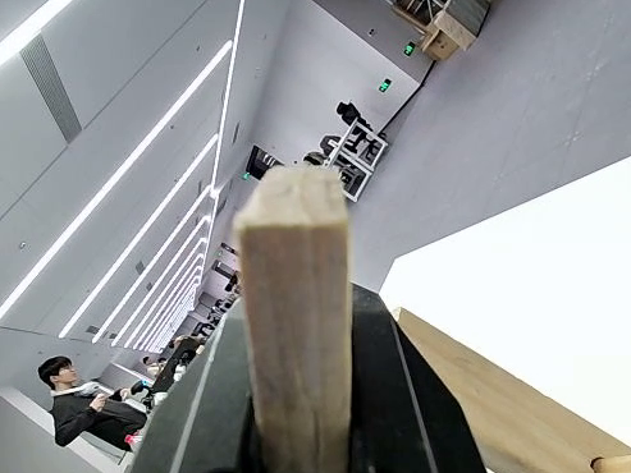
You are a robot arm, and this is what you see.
- farther item, pixel [572, 428] vs pixel [604, 258]: Pixel [604, 258]
- pixel [453, 318] distance from viewpoint: 55.9 centimeters
- pixel [575, 422] distance from lens: 15.8 centimeters
- depth of pixel [287, 308]: 5.5 centimeters
